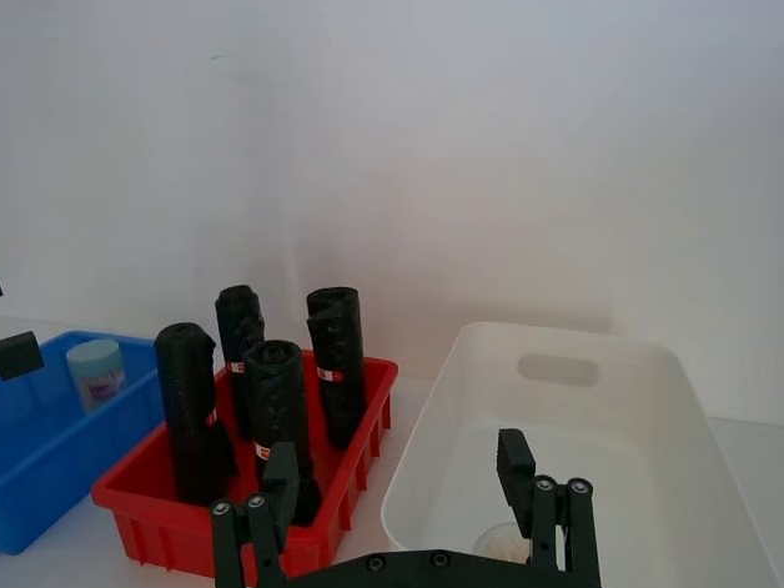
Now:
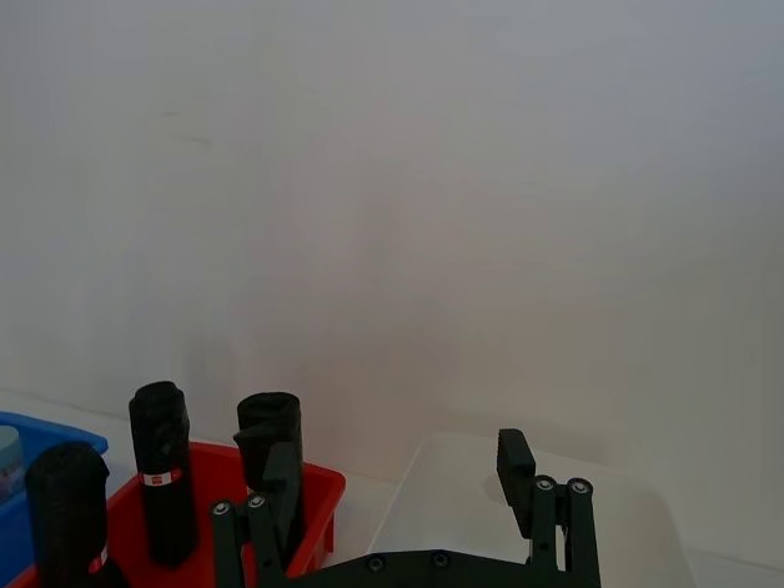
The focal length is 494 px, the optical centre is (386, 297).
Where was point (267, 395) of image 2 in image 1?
[330, 289]
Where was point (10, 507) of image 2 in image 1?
[127, 394]
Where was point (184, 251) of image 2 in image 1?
[238, 184]
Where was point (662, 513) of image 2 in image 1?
[670, 366]
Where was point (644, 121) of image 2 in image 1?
[649, 26]
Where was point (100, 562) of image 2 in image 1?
[213, 418]
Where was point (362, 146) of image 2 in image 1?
[395, 73]
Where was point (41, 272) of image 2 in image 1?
[110, 216]
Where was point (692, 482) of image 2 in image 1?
[700, 355]
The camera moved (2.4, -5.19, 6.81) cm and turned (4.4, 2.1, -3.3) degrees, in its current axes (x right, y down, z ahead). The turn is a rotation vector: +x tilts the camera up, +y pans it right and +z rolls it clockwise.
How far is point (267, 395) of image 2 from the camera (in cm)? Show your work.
Same point in image 1: (330, 289)
Lens distortion: small
Without the rotation = (330, 289) rotated by (-4.4, -2.1, 3.3) degrees = (311, 323)
Parallax in y = 323 - 395 = -72 px
Pixels from centre = 323 - 297 = 26 px
Depth = (focal length * move down - pixels from centre * move ahead) / parallax = (494 * (-5.19) - 26 * 6.81) / (-72) = (-2563.86 - 177.06) / (-72) = -2740.92 / (-72) = 38.1 cm
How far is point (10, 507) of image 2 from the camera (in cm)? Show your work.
Same point in image 1: (127, 394)
Lens distortion: small
Without the rotation = (127, 394) rotated by (-4.4, -2.1, 3.3) degrees = (92, 420)
Parallax in y = 420 - 507 = -87 px
Pixels from centre = 420 - 297 = 123 px
Depth = (focal length * move down - pixels from centre * move ahead) / parallax = (494 * (-5.19) - 123 * 6.81) / (-87) = (-2563.86 - 837.63) / (-87) = -3401.49 / (-87) = 39.1 cm
